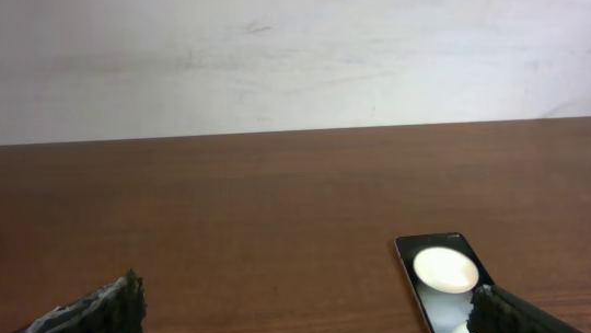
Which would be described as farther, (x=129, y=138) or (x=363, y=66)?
(x=129, y=138)

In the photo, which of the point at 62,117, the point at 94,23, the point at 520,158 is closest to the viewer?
the point at 520,158

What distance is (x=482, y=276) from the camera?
1.011ft

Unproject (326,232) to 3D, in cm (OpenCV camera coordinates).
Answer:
(3.4, 7.2, 38.3)

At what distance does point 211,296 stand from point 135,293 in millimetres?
242

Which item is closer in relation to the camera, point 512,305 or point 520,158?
point 512,305

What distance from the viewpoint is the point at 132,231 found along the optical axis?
1.336ft

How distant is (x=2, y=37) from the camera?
1.848 feet

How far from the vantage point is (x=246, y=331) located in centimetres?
28.3

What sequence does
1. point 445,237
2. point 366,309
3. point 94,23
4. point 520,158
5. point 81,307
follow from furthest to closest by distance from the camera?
point 94,23, point 520,158, point 445,237, point 366,309, point 81,307

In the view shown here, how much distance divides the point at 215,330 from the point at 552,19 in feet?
2.121

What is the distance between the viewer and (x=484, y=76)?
0.584 meters

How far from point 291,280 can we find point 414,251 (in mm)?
123

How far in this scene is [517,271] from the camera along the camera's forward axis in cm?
31.5

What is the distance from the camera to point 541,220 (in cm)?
37.5

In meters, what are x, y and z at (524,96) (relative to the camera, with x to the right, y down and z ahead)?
(0.402, -0.122, 0.601)

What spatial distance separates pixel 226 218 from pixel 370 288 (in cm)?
18.8

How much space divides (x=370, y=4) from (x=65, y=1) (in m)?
0.449

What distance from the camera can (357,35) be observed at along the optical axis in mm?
556

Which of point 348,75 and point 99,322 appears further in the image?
point 348,75

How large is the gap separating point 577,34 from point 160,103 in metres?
0.693

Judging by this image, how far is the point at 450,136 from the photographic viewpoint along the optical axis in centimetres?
57.7

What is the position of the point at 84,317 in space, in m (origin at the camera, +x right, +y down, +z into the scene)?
(-0.043, 0.031, 0.074)
